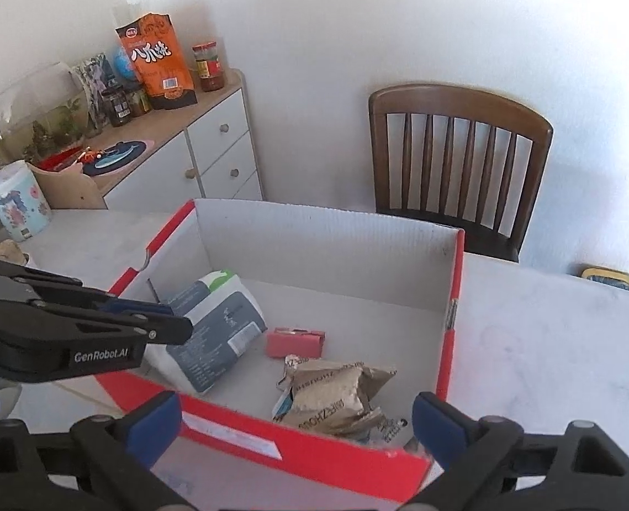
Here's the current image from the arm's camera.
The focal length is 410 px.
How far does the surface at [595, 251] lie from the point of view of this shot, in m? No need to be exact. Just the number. 1.06
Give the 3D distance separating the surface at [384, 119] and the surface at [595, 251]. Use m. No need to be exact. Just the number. 0.76
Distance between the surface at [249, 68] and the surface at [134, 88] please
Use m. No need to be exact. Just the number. 0.32
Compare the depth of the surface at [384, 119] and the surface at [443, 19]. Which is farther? surface at [384, 119]
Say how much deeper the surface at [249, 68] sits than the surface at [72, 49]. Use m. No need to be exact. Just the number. 0.22
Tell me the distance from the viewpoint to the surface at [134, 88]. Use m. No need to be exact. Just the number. 0.95
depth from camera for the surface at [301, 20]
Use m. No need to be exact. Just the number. 0.95
